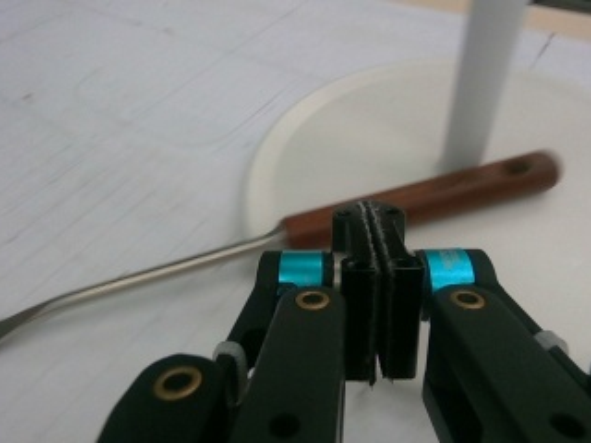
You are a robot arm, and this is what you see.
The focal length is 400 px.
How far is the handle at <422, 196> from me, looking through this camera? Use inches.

approximately 6.4 inches

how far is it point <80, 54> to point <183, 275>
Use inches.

approximately 9.9 inches

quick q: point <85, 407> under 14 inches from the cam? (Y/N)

Y

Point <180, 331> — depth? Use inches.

approximately 6.4 inches

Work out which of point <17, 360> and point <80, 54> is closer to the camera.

point <17, 360>

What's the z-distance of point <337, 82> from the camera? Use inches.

approximately 9.5 inches

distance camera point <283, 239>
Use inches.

approximately 6.6 inches

